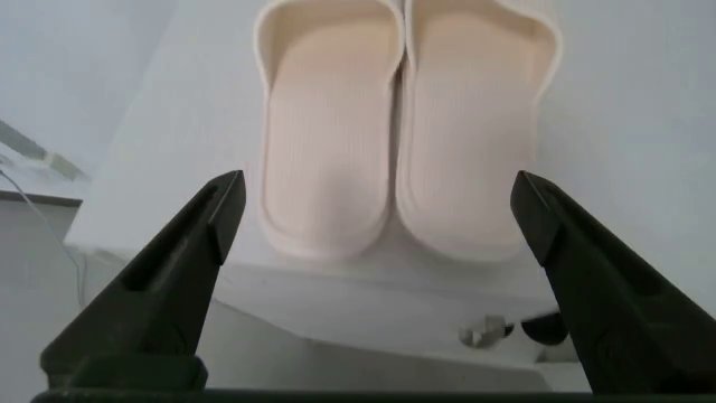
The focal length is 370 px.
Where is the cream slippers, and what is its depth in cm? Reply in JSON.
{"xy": [386, 123], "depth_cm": 23.6}
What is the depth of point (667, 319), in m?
0.071
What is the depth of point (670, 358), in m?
0.064
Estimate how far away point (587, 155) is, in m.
0.251
